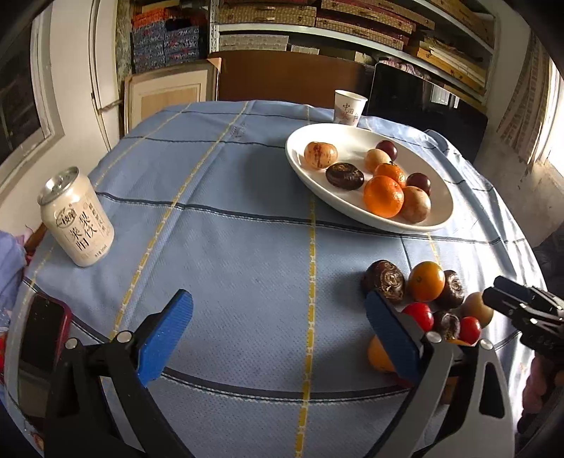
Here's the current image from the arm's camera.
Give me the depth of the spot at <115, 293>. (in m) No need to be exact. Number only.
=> 0.15
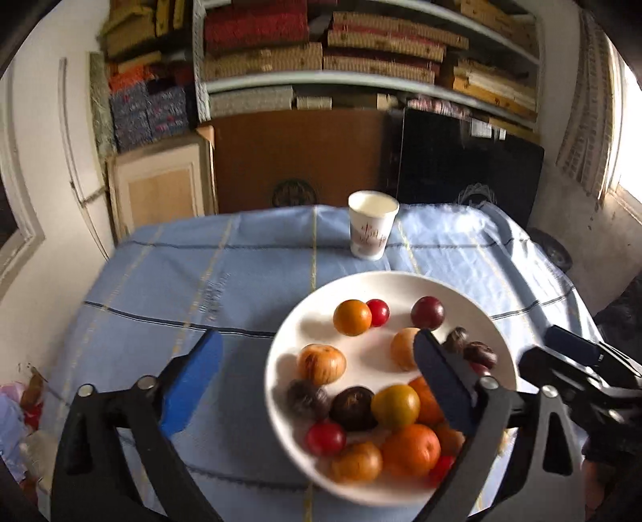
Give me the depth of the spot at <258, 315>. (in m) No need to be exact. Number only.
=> 0.29
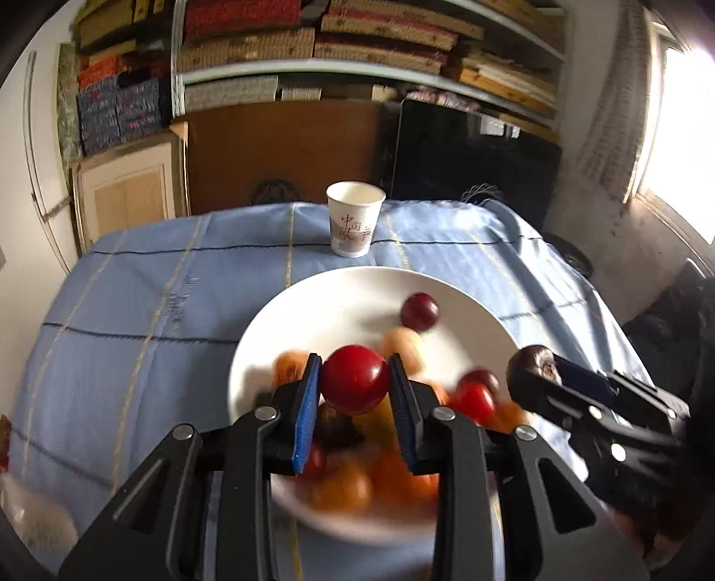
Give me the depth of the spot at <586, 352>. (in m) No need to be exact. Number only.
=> 0.27
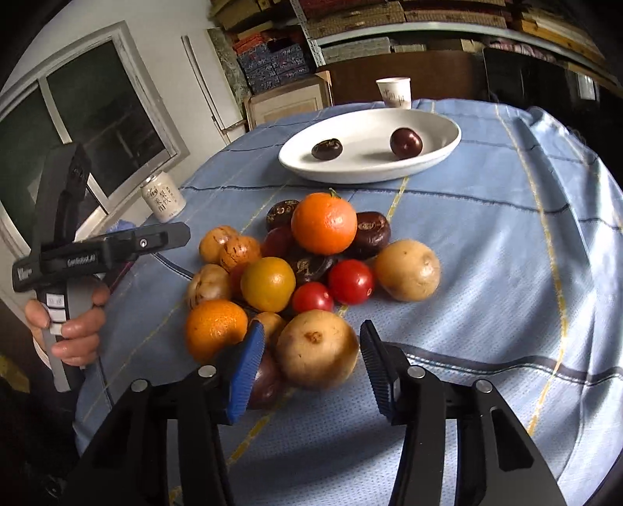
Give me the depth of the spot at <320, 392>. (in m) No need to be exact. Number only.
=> 0.13
